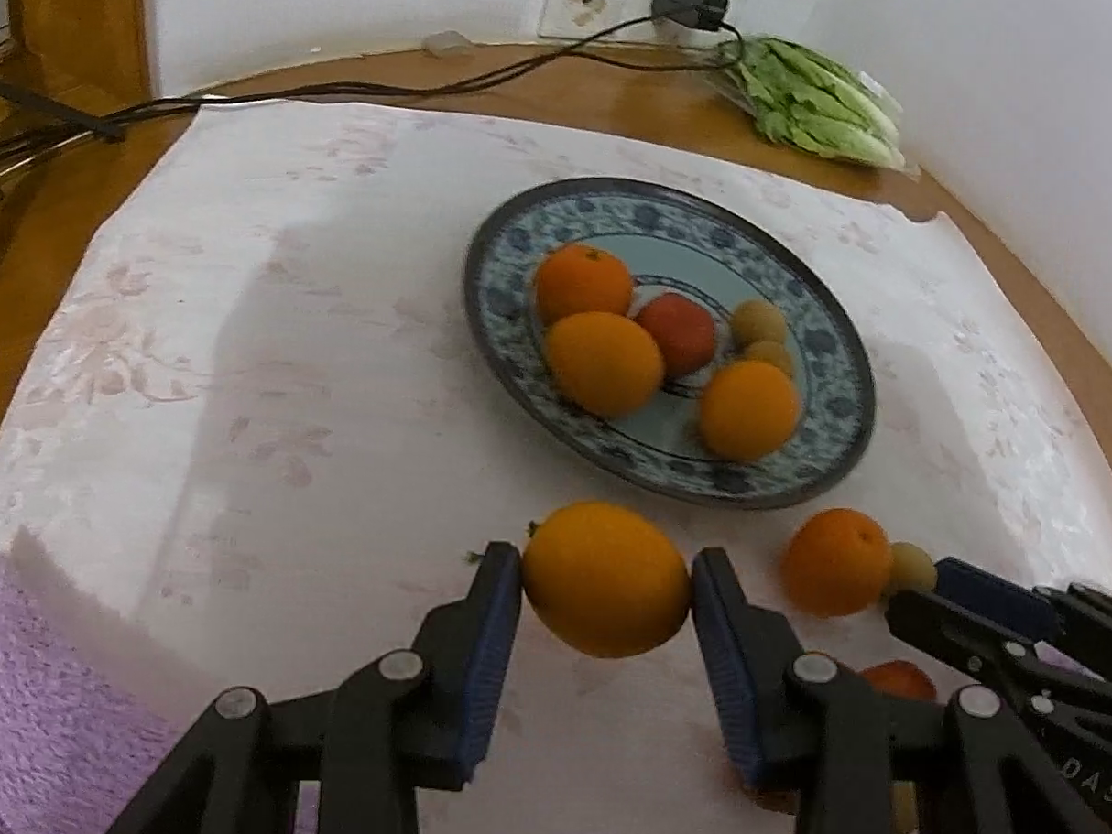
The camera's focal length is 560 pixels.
Input: I need to know whether the large orange @ (606, 581) is narrow enough for fingers that open to 0.016 m. Is it? Write 1 for yes and 0 for no.
Output: 0
Input: In comparison to the large orange @ (606, 581), how is the blue patterned plate @ (682, 243) placed relative to the camera: closer or farther?
Output: farther
Input: i need to know: does the red fruit @ (682, 325) go farther from the camera or closer to the camera when it's moved to the large orange @ (606, 581)?
Output: closer
Input: Which vertical direction in the frame gets the large orange @ (606, 581) over to the blue patterned plate @ (682, 243)?
Output: up
Input: Down or up in the picture: which way must the red fruit @ (682, 325) go to end up at the large orange @ (606, 581)?
Output: down
